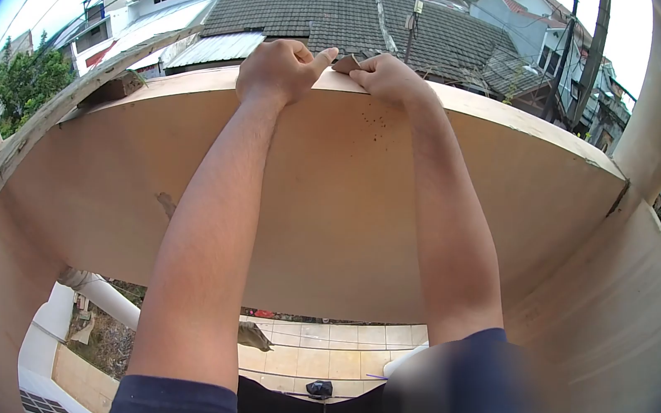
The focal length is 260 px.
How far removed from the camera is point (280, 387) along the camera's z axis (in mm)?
2382

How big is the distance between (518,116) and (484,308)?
0.397 meters

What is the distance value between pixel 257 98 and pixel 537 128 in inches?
20.04

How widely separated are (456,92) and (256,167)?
0.383m

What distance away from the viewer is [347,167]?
421mm

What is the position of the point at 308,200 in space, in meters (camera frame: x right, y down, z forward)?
(-0.043, -0.012, 0.502)

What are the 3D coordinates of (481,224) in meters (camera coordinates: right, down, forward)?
(0.162, 0.018, 0.239)

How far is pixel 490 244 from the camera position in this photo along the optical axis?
233 millimetres

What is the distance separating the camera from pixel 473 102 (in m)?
0.369

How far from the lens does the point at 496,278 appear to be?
0.743 ft

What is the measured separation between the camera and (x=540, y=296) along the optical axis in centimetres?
73.5

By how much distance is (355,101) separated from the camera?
1.095ft

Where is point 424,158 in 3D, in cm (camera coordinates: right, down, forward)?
(10.6, -5.5, 27.0)

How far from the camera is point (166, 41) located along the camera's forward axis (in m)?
0.468

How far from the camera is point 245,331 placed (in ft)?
4.484
